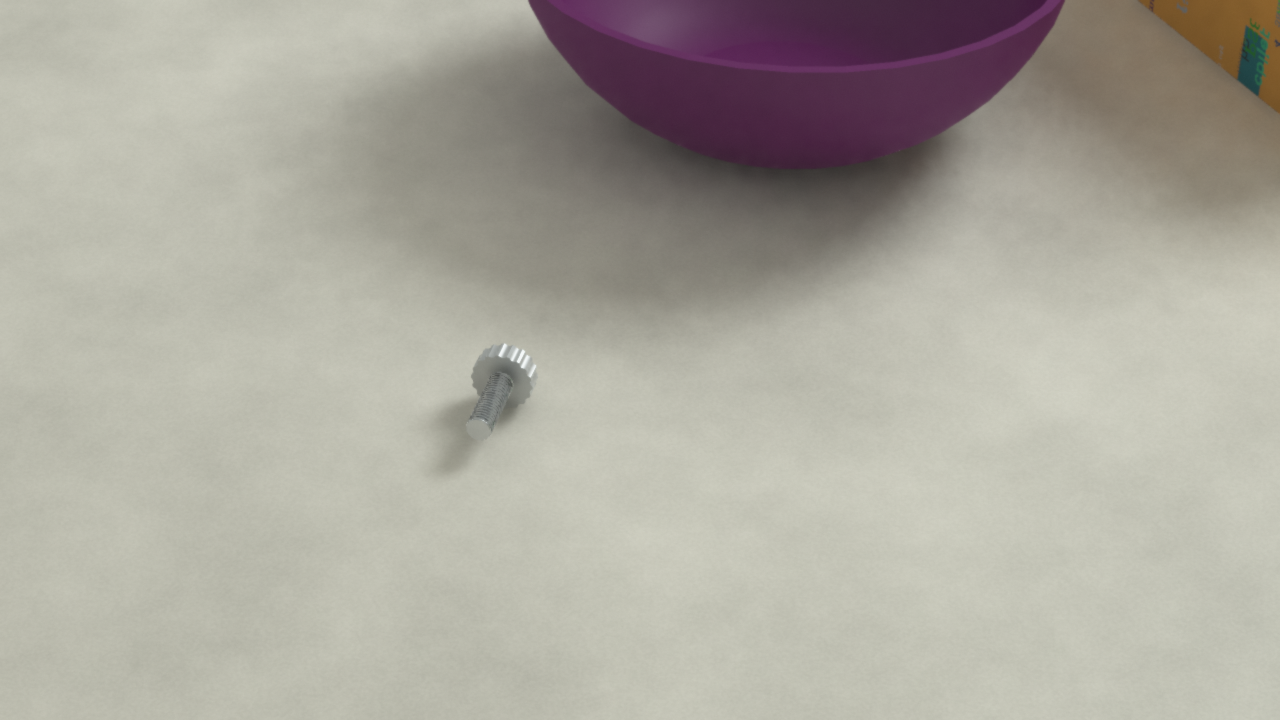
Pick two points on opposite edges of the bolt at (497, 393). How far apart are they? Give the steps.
Real span ≈ 1.2 cm
Edge pixels: (473, 381), (518, 404)
Span in pixels = sqrt((518 - 473)^2 + (404 - 381)^2) = 51 px
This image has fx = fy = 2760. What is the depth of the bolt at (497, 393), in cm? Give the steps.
Depth = focal length * real span / span in pixels = 2760 * 1.2 / 51 = 64.9 cm
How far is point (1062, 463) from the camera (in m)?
0.613
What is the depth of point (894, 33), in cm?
76.4
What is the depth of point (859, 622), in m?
0.567
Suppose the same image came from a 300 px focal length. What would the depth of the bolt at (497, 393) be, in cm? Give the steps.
Depth = focal length * real span / span in pixels = 300 * 1.2 / 51 = 7.1 cm
